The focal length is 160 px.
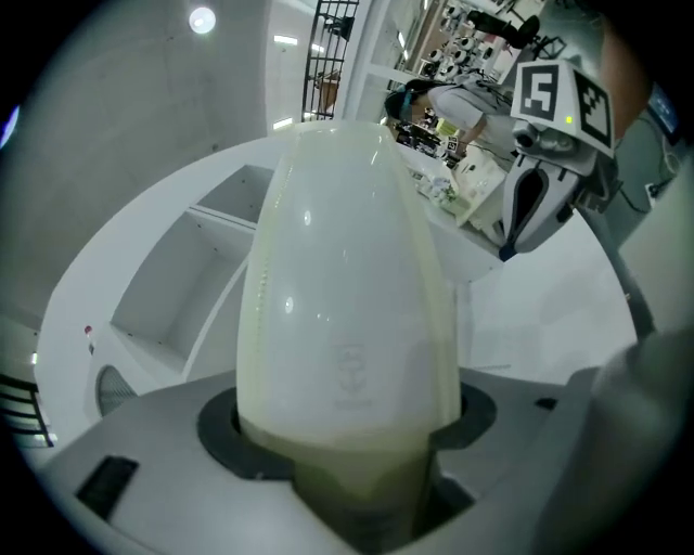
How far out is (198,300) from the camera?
450 mm

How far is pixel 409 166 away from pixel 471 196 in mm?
657

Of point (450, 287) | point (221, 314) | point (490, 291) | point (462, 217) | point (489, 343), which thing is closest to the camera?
point (221, 314)

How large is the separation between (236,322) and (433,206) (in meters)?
1.270

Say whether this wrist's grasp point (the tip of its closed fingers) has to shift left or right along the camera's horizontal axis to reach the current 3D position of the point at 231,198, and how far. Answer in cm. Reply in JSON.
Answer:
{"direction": "left", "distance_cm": 45.5}

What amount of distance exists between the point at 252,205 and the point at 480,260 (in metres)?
1.000

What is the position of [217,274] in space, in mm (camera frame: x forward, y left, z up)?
(506, 489, 0)

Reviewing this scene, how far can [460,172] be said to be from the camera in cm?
98.8

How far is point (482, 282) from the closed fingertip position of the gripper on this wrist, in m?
0.742

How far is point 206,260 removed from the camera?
0.495 metres

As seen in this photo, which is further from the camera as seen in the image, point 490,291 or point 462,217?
point 462,217

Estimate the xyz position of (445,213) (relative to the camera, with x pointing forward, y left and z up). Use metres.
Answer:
(1.036, -0.689, 0.447)

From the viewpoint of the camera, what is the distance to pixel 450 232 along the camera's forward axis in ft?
1.739

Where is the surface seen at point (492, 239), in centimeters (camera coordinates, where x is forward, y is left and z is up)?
(93.8, -103.4, 25.9)

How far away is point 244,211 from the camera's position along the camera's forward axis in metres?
0.605

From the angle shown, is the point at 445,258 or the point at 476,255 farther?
the point at 445,258

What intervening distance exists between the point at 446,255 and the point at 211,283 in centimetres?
91.3

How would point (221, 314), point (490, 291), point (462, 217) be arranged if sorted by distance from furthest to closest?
point (462, 217) > point (490, 291) > point (221, 314)

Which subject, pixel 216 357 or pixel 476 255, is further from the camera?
pixel 476 255

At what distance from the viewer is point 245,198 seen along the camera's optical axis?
1.903 ft

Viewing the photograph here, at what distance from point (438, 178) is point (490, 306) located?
76.7cm

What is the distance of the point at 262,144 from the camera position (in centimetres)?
107.7

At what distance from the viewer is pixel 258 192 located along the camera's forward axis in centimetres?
59.8

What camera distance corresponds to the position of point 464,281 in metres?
0.668

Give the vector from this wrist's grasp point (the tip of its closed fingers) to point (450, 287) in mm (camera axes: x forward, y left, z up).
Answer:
(577, -462, -7)

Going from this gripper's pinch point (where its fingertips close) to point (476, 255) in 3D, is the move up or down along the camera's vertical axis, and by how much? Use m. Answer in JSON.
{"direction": "up", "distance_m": 0.130}

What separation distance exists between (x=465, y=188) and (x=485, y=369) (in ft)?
3.529
